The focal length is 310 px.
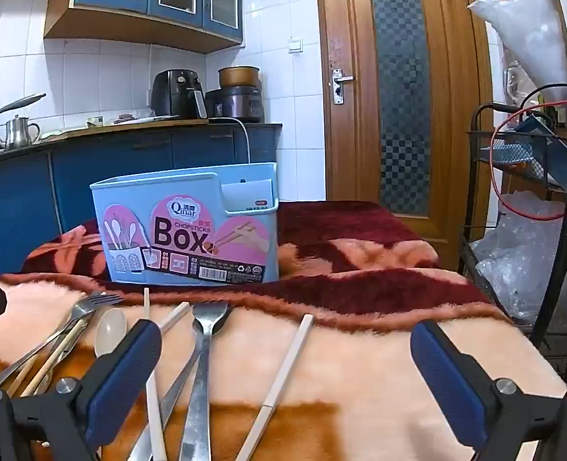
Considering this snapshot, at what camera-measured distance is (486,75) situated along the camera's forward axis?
104.9 centimetres

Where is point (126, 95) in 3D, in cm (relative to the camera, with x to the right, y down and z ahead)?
(-78.7, -67.9, 126.8)

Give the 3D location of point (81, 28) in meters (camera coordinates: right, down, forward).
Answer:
(-0.857, -0.864, 0.859)

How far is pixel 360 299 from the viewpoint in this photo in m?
0.240

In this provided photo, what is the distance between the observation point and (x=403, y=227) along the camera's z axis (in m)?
0.413

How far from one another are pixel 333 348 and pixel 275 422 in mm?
69

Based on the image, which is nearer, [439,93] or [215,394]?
[215,394]

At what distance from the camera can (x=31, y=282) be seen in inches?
10.53

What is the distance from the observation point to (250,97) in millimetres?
1476

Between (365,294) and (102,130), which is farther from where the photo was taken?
(102,130)

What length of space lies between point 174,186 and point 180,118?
3.791ft

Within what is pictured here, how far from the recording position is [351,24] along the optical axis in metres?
1.208

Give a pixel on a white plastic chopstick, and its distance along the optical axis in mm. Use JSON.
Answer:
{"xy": [268, 406], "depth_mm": 137}

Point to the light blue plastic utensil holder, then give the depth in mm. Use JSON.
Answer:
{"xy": [185, 233], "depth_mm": 266}

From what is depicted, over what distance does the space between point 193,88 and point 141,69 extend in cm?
38.5

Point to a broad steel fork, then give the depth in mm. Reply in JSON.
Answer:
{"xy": [199, 411], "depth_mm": 132}

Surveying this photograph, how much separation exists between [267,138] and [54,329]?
4.916ft

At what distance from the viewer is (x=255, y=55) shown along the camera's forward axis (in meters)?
1.565

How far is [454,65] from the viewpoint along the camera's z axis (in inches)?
43.40

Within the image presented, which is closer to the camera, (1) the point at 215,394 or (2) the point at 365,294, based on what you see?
(1) the point at 215,394
